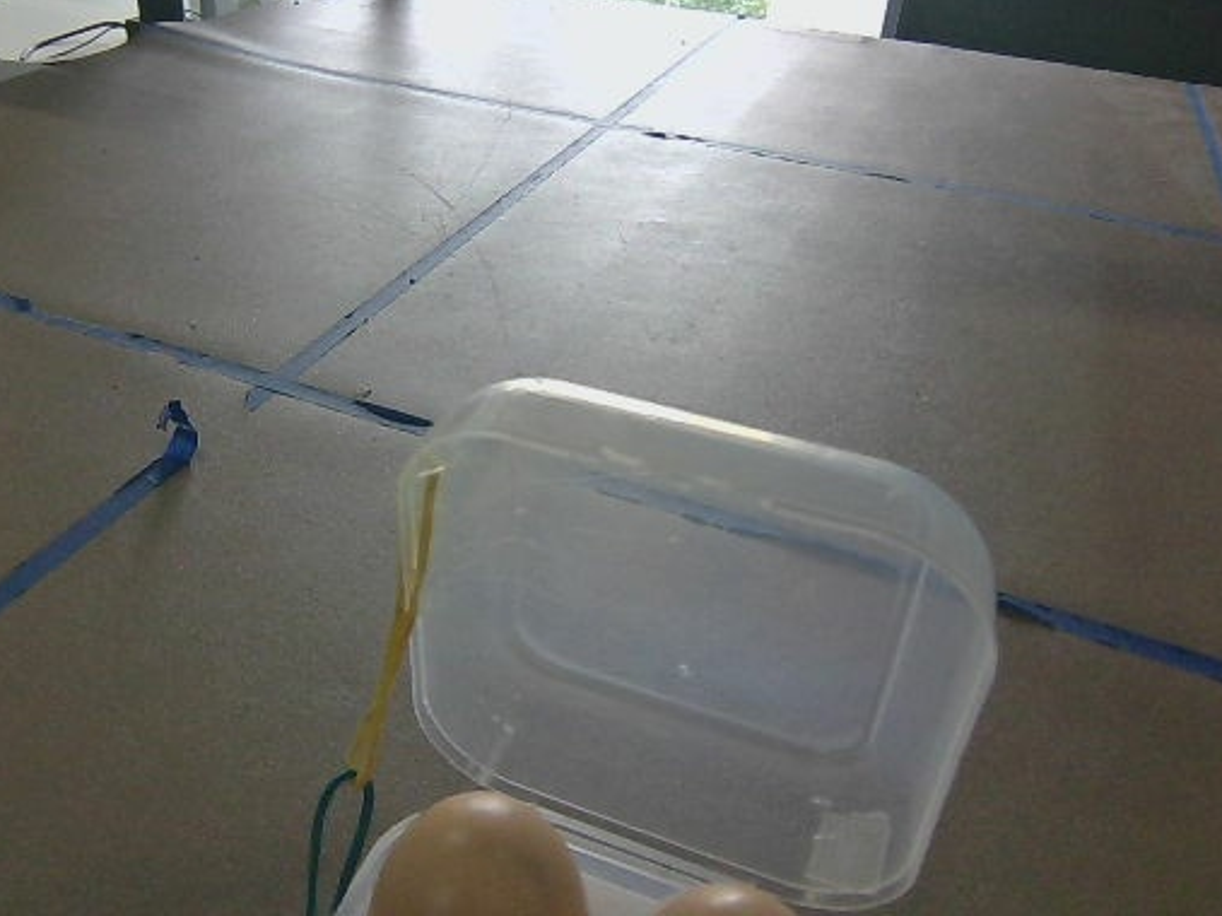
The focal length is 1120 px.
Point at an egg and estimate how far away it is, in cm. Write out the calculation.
Position in the image: (480, 854)
Opposite edges: (389, 853), (570, 853)
Size in pixels = 570 - 389 = 181 px
Real size: about 3.4 cm
Distance = focal length * real size / size in pixels = 1120 * 3.4 / 181 = 21.0 cm
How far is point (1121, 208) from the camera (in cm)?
70.6
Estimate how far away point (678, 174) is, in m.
0.71
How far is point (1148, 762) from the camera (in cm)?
31.1
